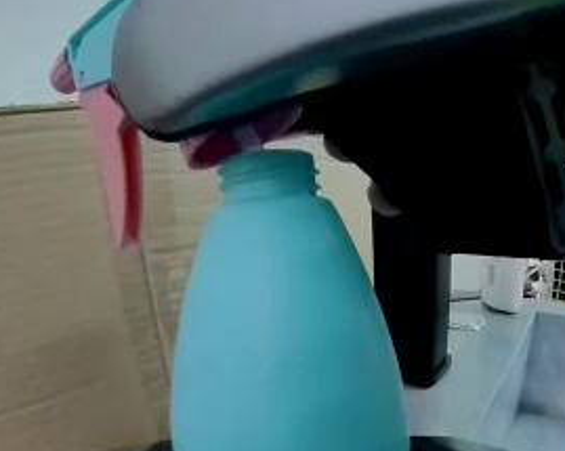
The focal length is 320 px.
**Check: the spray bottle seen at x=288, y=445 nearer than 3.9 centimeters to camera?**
No

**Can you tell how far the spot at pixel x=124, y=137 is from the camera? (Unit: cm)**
About 9.4 centimeters

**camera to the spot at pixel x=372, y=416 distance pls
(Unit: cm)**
About 5.6 centimeters

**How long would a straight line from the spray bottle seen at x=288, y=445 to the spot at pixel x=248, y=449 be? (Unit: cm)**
About 0.8 centimeters

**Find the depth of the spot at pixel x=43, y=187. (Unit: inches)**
About 6.0 inches

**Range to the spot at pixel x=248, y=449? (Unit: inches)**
About 2.1 inches

